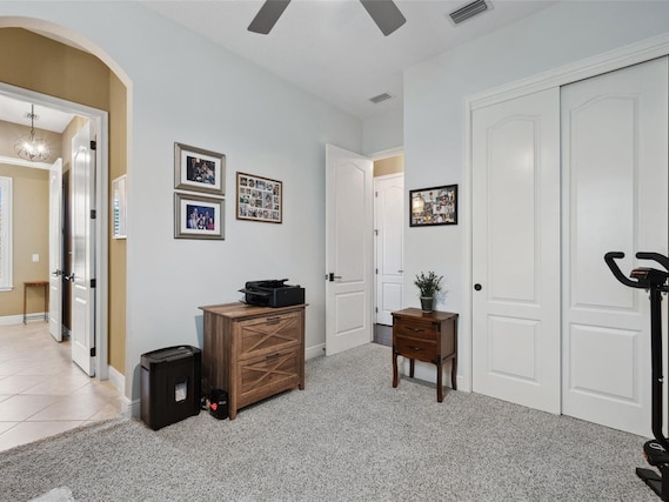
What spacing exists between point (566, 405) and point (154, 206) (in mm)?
3548

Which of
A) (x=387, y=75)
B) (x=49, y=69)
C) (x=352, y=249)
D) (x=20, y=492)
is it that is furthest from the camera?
(x=352, y=249)

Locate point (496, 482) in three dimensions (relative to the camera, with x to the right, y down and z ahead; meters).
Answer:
(0.88, 1.25, 1.83)

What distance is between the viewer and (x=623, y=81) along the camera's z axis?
7.88ft

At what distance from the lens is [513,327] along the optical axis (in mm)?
2859

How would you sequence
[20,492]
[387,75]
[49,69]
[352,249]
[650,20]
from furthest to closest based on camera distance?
[352,249] → [387,75] → [49,69] → [650,20] → [20,492]

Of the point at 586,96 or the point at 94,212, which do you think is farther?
the point at 94,212

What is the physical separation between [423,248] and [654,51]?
2084mm

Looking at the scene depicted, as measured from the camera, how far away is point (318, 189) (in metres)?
4.13

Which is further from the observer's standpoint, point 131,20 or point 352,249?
point 352,249

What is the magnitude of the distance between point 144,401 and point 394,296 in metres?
4.20

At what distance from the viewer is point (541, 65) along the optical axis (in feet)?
8.89

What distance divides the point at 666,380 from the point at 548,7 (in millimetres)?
2806

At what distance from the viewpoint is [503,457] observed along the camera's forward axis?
2060 mm

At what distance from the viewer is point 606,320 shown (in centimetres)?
246

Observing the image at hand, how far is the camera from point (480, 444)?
220 cm

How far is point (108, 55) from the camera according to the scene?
7.78 ft

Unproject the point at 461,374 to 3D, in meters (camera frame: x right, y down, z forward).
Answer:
(1.16, 1.13, 3.10)

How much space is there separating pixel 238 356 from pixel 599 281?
8.94ft

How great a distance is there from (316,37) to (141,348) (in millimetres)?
3009

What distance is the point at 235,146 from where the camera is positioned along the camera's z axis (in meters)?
3.22

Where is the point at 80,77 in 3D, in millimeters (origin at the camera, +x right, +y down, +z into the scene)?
(-2344, -1604, 3019)

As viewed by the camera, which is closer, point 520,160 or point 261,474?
point 261,474
